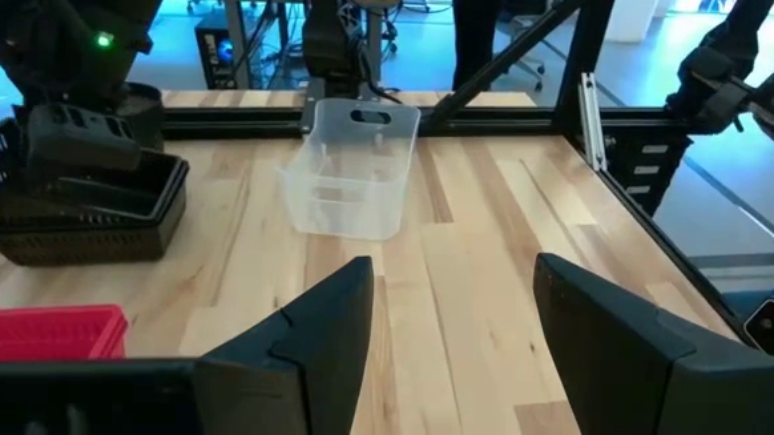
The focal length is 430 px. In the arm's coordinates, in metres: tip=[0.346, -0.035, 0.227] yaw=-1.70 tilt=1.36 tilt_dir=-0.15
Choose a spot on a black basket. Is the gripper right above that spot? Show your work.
Black basket: pixel (100, 217)
Where the gripper would land: below the picture
Offset right in the picture ~ -0.296 m
Offset up in the picture ~ 0.248 m
Picture right, in the arm's axes = (cos(yaw), sin(yaw)) = (cos(-1.70), sin(-1.70)) = (-0.129, -0.992)
Picture up, in the arm's axes = (-sin(yaw), cos(yaw)) = (0.992, -0.129)
Move = offset right * picture right + offset up * picture up = -0.296 * (-0.129, -0.992) + 0.248 * (0.992, -0.129) = (0.284, 0.262) m
Target = tip + move = (0.346, -0.035) + (0.284, 0.262) = (0.630, 0.227) m
Length of the move = sqrt(0.284**2 + 0.262**2) = 0.386 m
Lined up (within 0.02 m)? 0.386 >= 0.02, so no
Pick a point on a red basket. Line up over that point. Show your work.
Red basket: pixel (56, 333)
Where the gripper would land: below the picture
Offset right in the picture ~ -0.250 m
Offset up in the picture ~ 0.119 m
Picture right, in the arm's axes = (cos(yaw), sin(yaw)) = (cos(-1.70), sin(-1.70)) = (-0.129, -0.992)
Picture up, in the arm's axes = (-sin(yaw), cos(yaw)) = (0.992, -0.129)
Move = offset right * picture right + offset up * picture up = -0.250 * (-0.129, -0.992) + 0.119 * (0.992, -0.129) = (0.150, 0.233) m
Target = tip + move = (0.346, -0.035) + (0.150, 0.233) = (0.496, 0.198) m
Length of the move = sqrt(0.150**2 + 0.233**2) = 0.277 m
Already lined up (within 0.02 m)? 0.277 >= 0.02, so no
